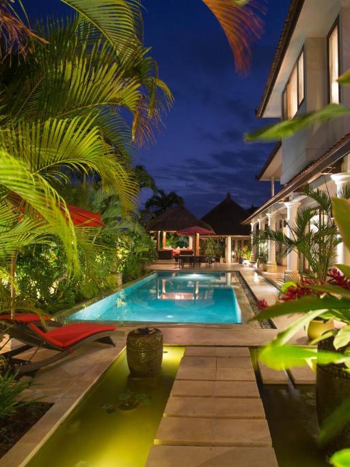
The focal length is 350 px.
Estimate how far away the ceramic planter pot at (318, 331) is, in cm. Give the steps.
Edges: (307, 338), (333, 321)
Real span ≈ 41.4 cm
Span in pixels = √((333 − 307)² + (338 − 321)²) = 31 px
Depth = focal length × real span / span in pixels = 350 × 41.4 / 31 = 467.4 cm
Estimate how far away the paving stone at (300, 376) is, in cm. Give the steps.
Edges: (290, 374), (315, 374)
Real span ≈ 28.5 cm
Span in pixels = 315 − 290 = 25 px
Depth = focal length × real span / span in pixels = 350 × 28.5 / 25 = 399.0 cm
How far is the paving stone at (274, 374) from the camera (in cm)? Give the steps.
Edges: (259, 371), (288, 382)
Real span ≈ 36.2 cm
Span in pixels = √((288 − 259)² + (382 − 371)²) = 31 px
Depth = focal length × real span / span in pixels = 350 × 36.2 / 31 = 408.7 cm
